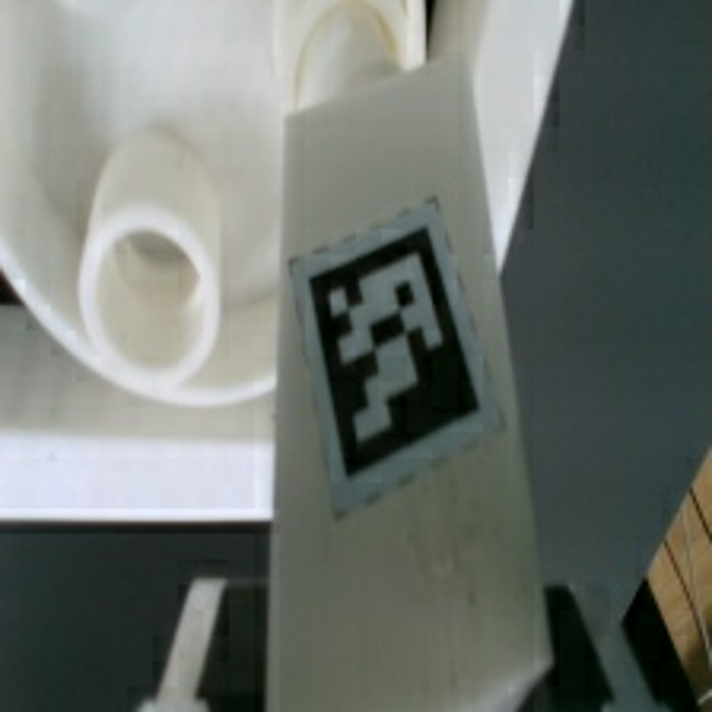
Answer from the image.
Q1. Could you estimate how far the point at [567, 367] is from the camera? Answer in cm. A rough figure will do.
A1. 21

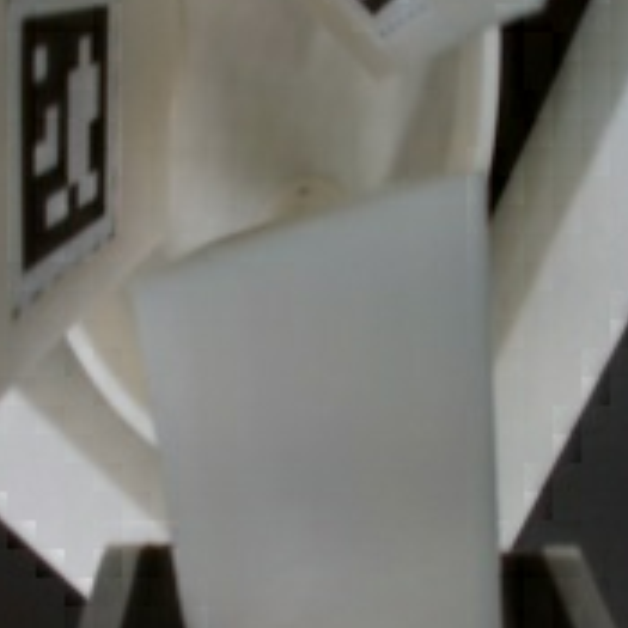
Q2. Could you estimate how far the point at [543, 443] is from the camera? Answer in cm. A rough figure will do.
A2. 13

